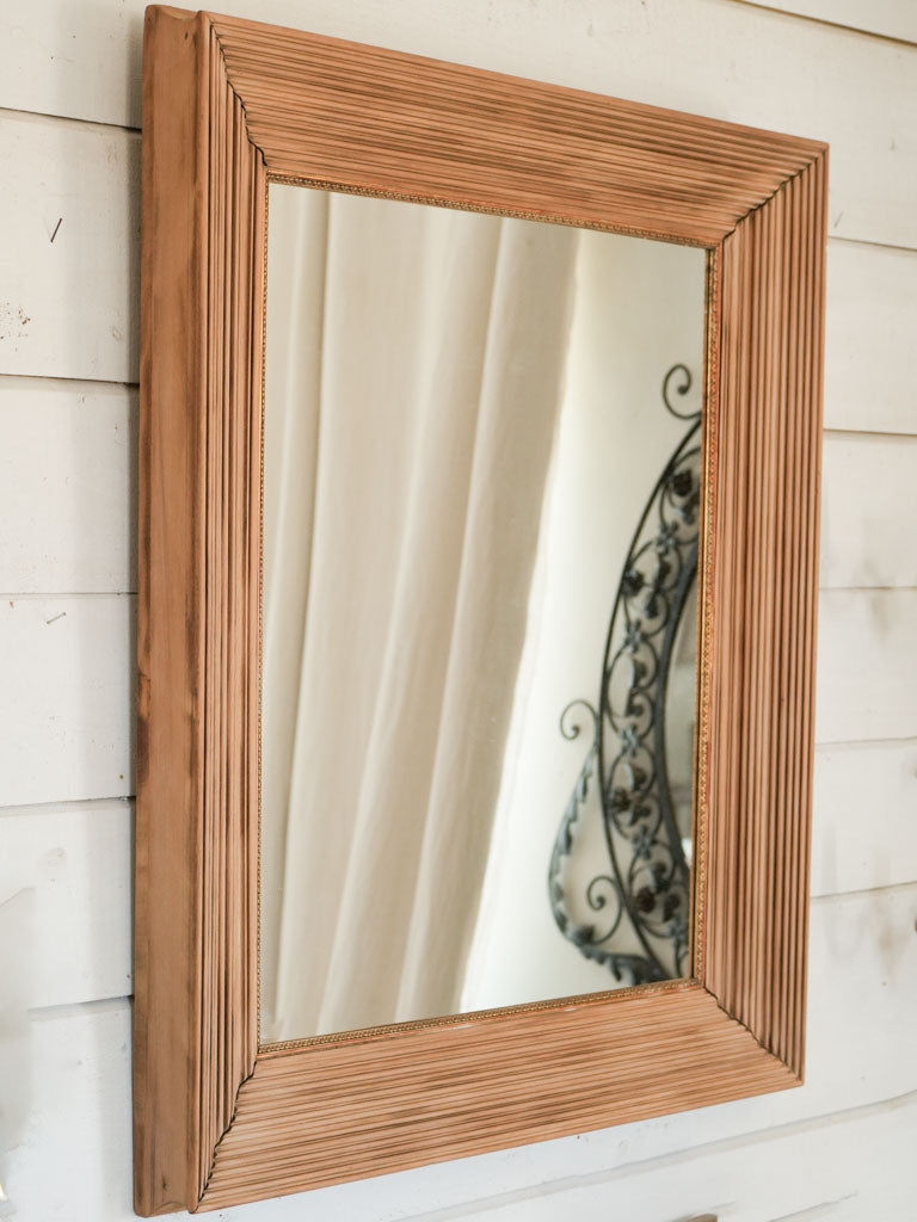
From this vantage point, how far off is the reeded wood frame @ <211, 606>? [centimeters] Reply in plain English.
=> The distance between the lens and the reeded wood frame @ <211, 606> is 111.9 cm.
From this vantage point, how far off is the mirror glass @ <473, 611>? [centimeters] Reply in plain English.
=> The distance between the lens and the mirror glass @ <473, 611> is 121.1 cm.
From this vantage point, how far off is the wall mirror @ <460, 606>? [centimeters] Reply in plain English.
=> The distance between the lens and the wall mirror @ <460, 606> is 120.7 cm.
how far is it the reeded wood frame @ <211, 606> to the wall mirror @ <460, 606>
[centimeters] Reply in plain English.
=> Measured point to point, the reeded wood frame @ <211, 606> and the wall mirror @ <460, 606> are 19.1 cm apart.
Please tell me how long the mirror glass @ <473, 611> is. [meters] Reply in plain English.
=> The true length of the mirror glass @ <473, 611>, not its pixel size, is 0.586 m.
